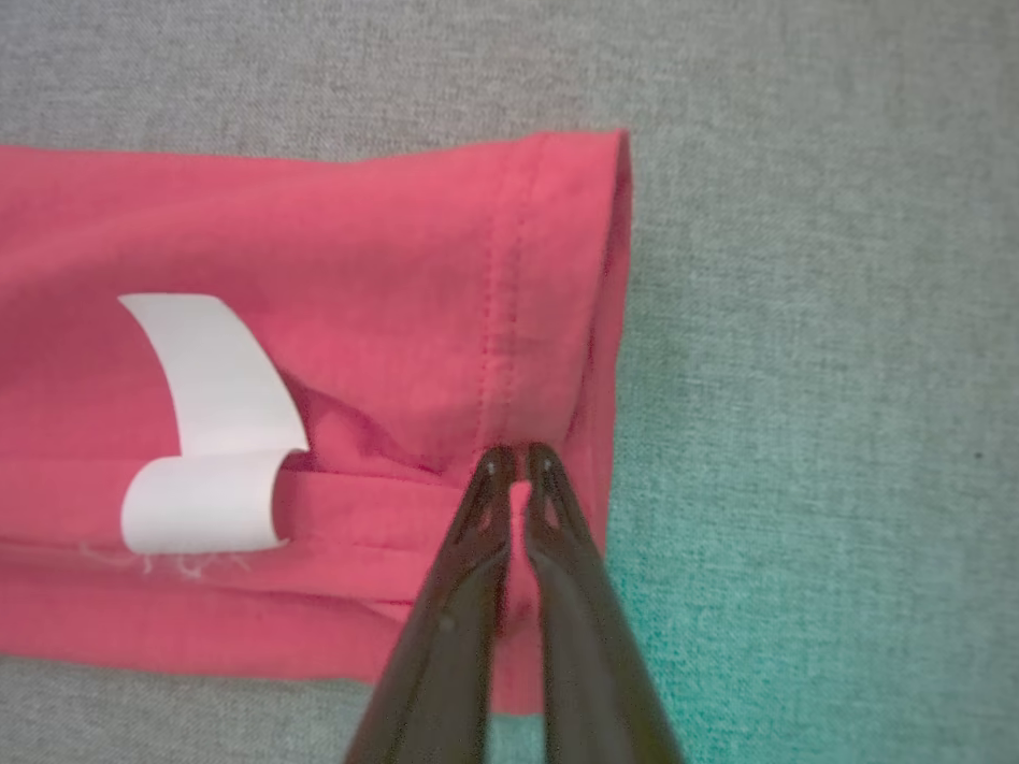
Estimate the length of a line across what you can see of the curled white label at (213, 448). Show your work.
True size ≈ 4.8 cm
Opposite edges: (213, 296), (214, 552)
Apparent size = sqrt((214 - 213)^2 + (552 - 296)^2) = 256 px
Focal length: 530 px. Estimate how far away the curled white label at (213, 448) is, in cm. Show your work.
Depth = focal length * true size / apparent size = 530 * 4.8 / 256 = 9.9 cm
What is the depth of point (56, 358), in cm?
10.6
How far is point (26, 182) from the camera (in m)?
0.111
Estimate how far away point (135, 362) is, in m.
0.105
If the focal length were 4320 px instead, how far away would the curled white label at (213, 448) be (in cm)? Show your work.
Depth = focal length * true size / apparent size = 4320 * 4.8 / 256 = 81.0 cm
